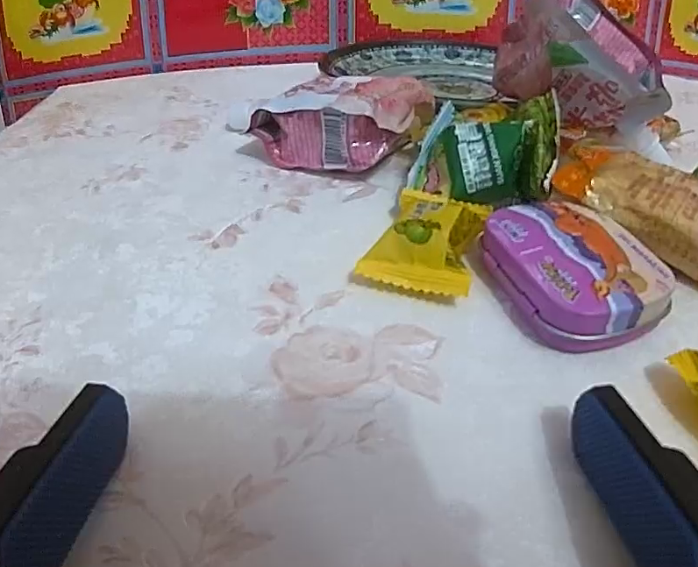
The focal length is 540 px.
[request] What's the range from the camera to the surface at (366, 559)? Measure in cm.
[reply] 9.1 cm.
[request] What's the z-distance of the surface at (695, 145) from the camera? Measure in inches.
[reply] About 10.5 in.
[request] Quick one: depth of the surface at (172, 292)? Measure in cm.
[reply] I'd estimate 15.6 cm.
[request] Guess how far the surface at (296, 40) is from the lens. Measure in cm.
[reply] Looks like 38.4 cm.
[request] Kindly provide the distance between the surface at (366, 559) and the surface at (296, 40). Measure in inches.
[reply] My estimate is 15.0 in.
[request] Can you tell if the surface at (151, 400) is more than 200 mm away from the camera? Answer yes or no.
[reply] no
